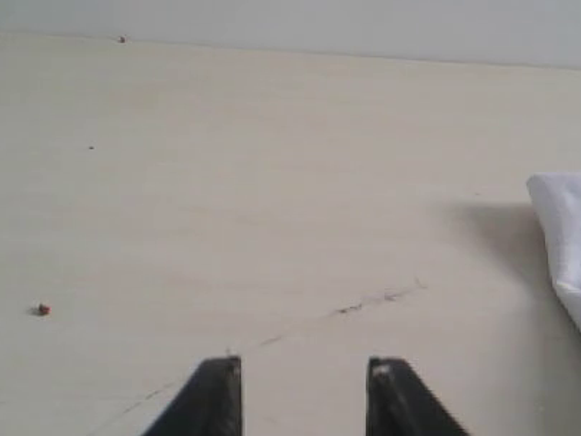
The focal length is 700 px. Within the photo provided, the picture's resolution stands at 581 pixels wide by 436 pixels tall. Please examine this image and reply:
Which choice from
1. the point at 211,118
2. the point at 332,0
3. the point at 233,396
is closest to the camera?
the point at 233,396

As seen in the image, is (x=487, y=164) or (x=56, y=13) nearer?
(x=487, y=164)

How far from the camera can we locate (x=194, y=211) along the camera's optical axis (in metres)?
0.46

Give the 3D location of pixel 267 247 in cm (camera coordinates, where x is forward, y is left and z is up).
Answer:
(42.9, 1.4, -1.8)

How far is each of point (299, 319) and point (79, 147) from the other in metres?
0.24

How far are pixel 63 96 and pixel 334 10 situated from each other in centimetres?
25.3

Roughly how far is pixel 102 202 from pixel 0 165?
0.09m

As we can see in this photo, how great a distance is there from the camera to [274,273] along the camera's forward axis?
0.41m

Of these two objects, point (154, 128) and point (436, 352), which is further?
point (154, 128)

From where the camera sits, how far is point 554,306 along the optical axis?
0.39 metres

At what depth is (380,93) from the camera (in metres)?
0.61

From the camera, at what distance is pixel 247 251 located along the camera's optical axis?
42.5cm

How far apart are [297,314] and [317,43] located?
0.36 metres

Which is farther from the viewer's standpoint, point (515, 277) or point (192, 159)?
point (192, 159)

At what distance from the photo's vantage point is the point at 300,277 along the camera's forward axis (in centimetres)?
40.6

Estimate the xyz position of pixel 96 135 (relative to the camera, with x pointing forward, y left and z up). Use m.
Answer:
(0.534, 0.145, 0.062)

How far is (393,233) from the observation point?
0.44 meters

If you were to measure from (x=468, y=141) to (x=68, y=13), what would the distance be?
393 mm

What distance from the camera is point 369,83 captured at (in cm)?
62.4

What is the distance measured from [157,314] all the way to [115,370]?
42 mm

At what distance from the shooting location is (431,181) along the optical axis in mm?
496

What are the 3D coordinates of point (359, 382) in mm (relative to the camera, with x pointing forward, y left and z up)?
(344, -34, -80)

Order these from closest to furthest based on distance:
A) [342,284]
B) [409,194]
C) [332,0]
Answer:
[342,284], [409,194], [332,0]
